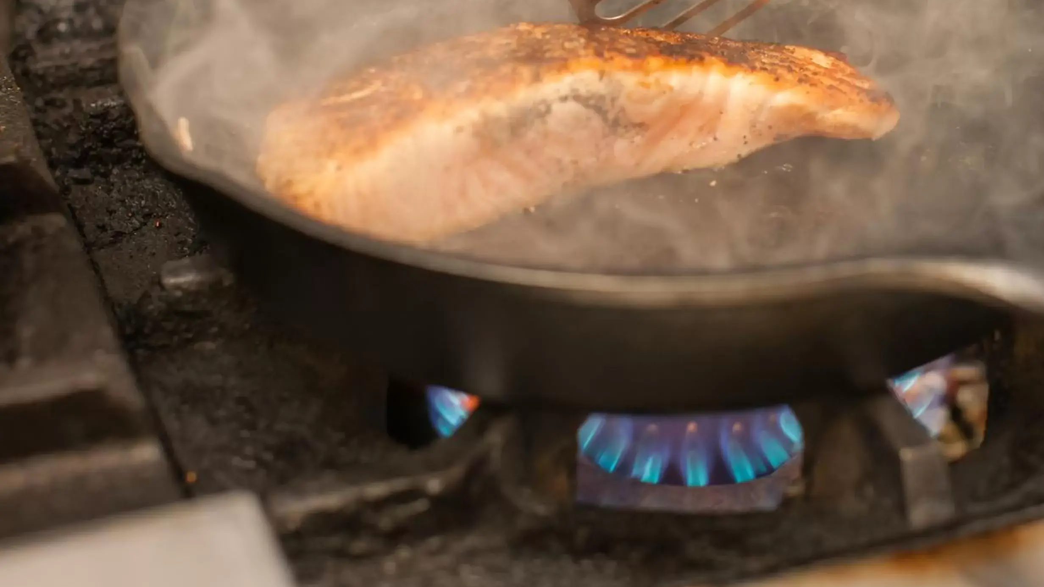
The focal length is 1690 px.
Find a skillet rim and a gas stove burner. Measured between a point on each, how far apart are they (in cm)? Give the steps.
Skillet rim: pixel (689, 280), depth ≈ 39.6 cm
Gas stove burner: pixel (717, 432), depth ≈ 46.8 cm
Offset in the image plane ≈ 4.8 cm
Depth offset = 46.8 - 39.6 = 7.2 cm
Distance = √(offset in the image plane² + depth offset²) = √(4.8² + 7.2²) = 8.7 cm
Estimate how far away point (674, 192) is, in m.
0.537
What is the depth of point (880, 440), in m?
0.434
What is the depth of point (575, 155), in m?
0.523
